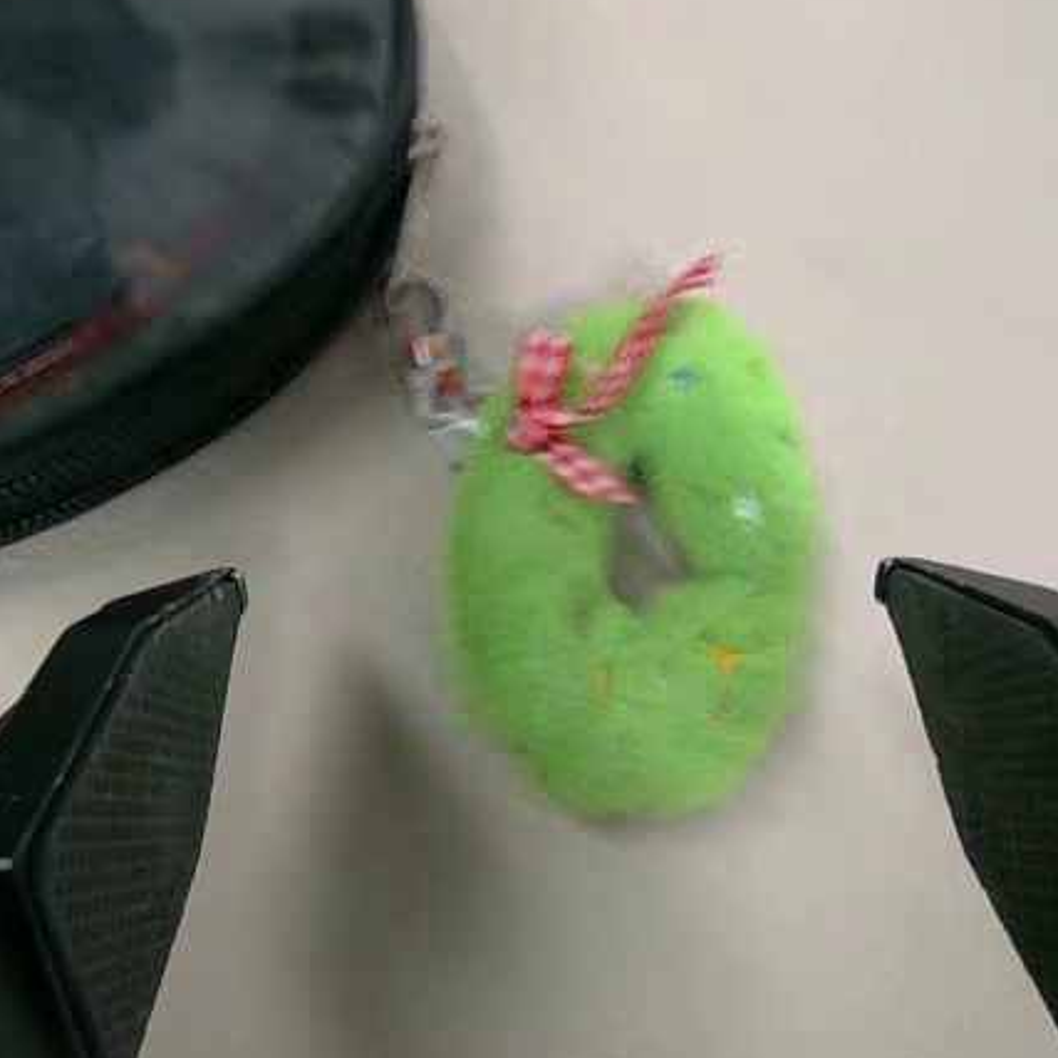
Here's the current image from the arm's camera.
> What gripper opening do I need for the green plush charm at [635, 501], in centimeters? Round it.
6 centimeters
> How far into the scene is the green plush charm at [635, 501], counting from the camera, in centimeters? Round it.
15 centimeters
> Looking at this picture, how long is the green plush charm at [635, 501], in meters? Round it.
0.08 meters
